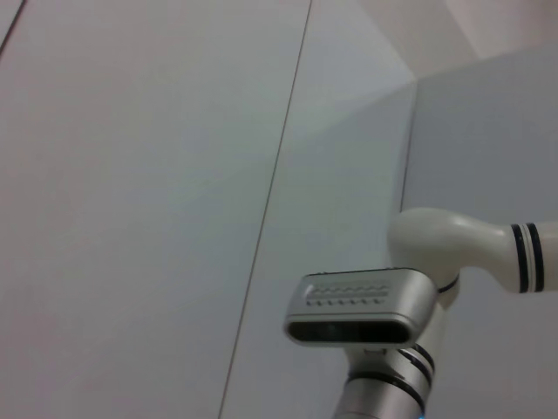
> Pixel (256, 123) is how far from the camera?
77.1 centimetres
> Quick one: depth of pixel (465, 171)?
102.6 centimetres
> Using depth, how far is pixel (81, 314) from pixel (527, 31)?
173.5 centimetres
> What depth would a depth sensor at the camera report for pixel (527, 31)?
175.7 centimetres
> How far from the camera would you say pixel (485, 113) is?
104.6 centimetres
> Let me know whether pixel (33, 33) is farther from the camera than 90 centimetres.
No
